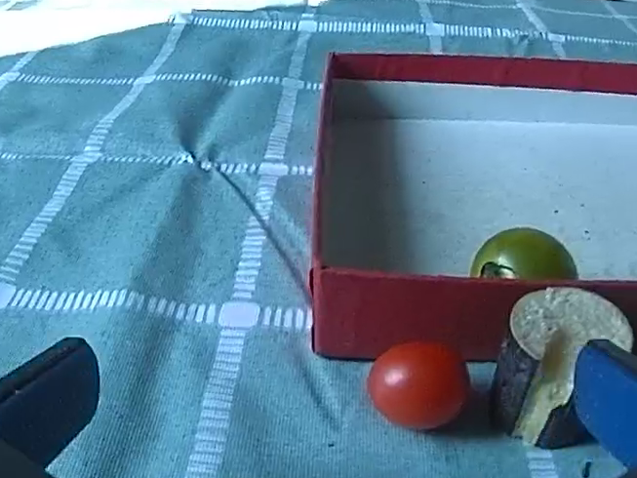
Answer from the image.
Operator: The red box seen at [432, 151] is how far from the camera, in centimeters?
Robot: approx. 33.3 centimeters
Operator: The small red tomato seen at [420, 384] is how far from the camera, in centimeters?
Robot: approx. 18.0 centimeters
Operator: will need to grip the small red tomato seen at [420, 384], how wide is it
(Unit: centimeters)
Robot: approx. 2.7 centimeters
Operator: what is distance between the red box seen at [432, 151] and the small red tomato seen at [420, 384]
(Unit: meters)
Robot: approx. 0.167 meters
